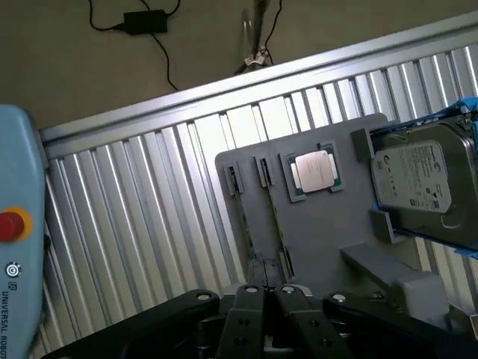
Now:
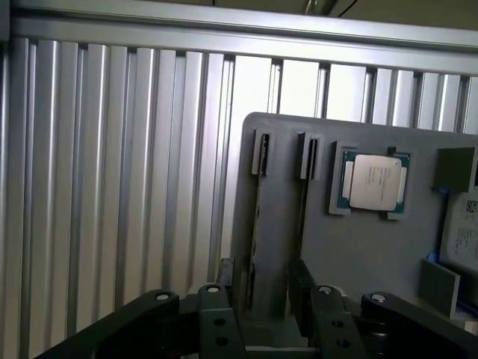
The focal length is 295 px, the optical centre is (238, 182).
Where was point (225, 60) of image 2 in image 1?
[188, 125]
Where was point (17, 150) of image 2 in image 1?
[73, 234]
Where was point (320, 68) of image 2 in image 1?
[253, 107]
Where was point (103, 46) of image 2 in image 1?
[106, 146]
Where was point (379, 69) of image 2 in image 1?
[292, 94]
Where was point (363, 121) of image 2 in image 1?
[295, 131]
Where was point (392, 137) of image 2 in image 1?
[315, 136]
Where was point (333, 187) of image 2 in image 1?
[288, 184]
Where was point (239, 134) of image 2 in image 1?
[215, 171]
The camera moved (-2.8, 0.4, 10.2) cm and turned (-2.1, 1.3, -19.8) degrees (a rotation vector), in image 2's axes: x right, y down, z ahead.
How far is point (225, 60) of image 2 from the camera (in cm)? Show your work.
Same point in image 1: (188, 125)
Lens distortion: small
Corrected for the turn = (188, 125) rotated by (2.1, -1.3, 19.8) degrees = (205, 99)
Disparity in y = 99 - 60 = 39 px
Pixels from centre = 99 - 182 = -83 px
Depth = (focal length * move down - pixels from centre * move ahead) / disparity = (295 * 0.4 - (-83) * 10.2) / 39 = (118 - (-846.6)) / 39 = 964.6 / 39 = 24.7 cm
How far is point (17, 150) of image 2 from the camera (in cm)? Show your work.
Same point in image 1: (73, 234)
Lens distortion: small
Corrected for the turn = (73, 234) rotated by (2.1, -1.3, 19.8) degrees = (58, 163)
Disparity in x = 58 - 17 = 41 px
Pixels from centre = 58 - 238 = -180 px
Depth = (focal length * move right - pixels from centre * move ahead) / disparity = (295 * (-2.8) - (-180) * 10.2) / 41 = (-826 - (-1836)) / 41 = 1010 / 41 = 24.6 cm
